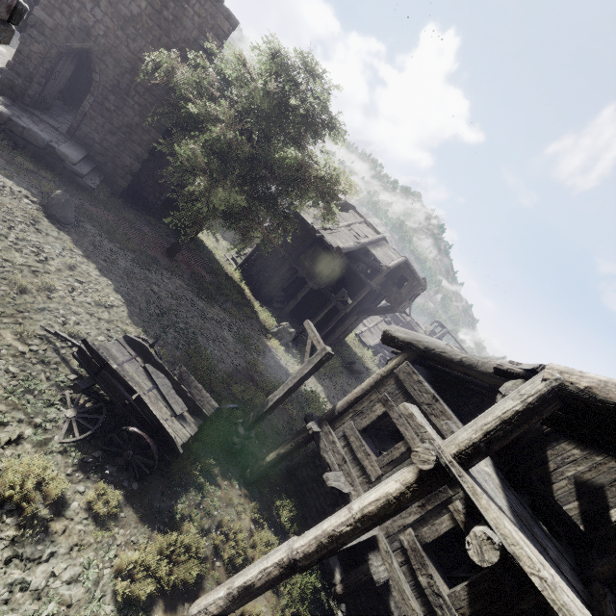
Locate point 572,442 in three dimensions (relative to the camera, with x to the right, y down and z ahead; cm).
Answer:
(727, 370, 848)

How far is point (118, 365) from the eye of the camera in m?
7.18

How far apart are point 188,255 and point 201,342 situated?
27.8ft

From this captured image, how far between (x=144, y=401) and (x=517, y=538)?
21.0ft

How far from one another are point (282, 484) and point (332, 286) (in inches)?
664

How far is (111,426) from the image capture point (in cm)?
688

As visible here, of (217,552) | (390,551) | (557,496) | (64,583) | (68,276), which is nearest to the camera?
(64,583)

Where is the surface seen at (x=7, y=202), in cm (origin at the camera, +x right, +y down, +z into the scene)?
(-968, -339, 991)

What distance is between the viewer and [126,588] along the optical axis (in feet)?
16.3

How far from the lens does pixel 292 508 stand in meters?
9.15

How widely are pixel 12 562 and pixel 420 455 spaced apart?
5773 millimetres

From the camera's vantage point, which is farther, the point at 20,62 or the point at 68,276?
the point at 20,62

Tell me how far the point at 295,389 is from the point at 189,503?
3.60m

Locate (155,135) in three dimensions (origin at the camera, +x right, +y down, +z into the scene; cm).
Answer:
(-820, -929, 1656)

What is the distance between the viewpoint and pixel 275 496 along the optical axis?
9.42 meters

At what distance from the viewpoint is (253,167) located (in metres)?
12.8

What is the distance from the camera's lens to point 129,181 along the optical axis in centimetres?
1741

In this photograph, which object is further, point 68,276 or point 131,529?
point 68,276

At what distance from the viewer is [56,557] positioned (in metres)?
4.64

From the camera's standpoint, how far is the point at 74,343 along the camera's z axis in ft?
23.6

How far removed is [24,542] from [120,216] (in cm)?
1516

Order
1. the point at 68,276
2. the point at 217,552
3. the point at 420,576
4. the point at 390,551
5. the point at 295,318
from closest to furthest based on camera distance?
the point at 420,576 < the point at 390,551 < the point at 217,552 < the point at 68,276 < the point at 295,318

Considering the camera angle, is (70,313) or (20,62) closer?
(70,313)
